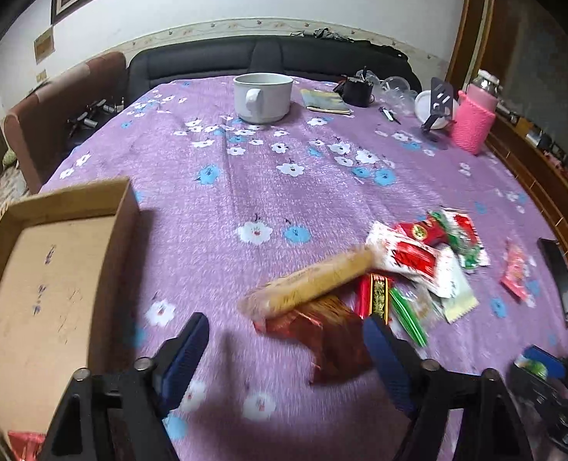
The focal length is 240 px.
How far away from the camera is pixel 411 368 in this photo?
0.208 feet

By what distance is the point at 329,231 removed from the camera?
0.620 feet

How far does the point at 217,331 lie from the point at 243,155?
18.6 centimetres

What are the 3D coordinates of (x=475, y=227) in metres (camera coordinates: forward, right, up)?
(0.215, 0.228, 0.010)

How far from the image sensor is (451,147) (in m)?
0.36

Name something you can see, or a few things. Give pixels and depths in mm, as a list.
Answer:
- cardboard tray (108, 255): 121 mm
- dark red foil packet (328, 344): 103 mm
- long tan wrapped bar (308, 282): 121 mm

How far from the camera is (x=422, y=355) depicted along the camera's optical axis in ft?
0.41

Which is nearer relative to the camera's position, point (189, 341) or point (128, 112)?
point (189, 341)

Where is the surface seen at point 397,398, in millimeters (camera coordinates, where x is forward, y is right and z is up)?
(61, 41, -58)

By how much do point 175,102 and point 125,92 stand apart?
121.8cm

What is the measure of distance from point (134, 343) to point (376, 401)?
156mm

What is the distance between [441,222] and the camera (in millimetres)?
192

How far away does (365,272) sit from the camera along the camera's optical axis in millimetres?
146

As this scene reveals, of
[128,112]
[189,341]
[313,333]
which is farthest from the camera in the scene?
[128,112]

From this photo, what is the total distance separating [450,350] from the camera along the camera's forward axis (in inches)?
4.93

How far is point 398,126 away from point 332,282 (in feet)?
1.27

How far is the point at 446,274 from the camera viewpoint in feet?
0.48

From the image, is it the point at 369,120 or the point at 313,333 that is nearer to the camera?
the point at 313,333
